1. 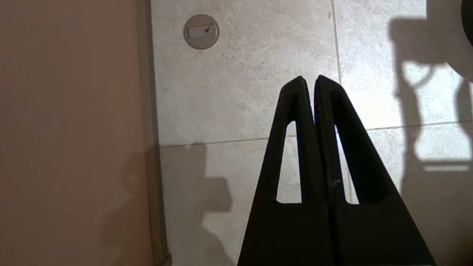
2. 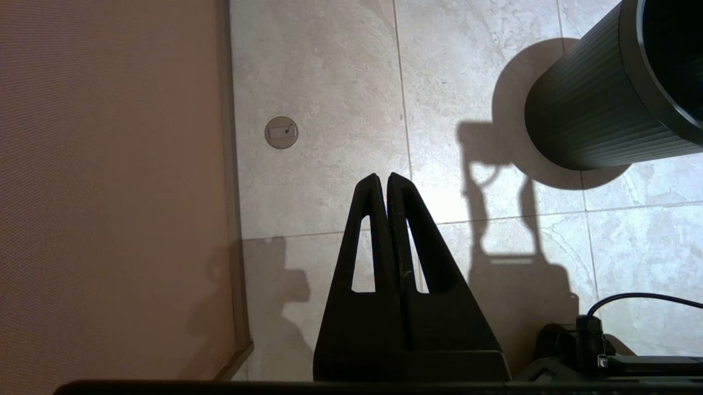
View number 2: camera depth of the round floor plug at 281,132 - 642 millimeters
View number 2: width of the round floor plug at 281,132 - 60 millimeters
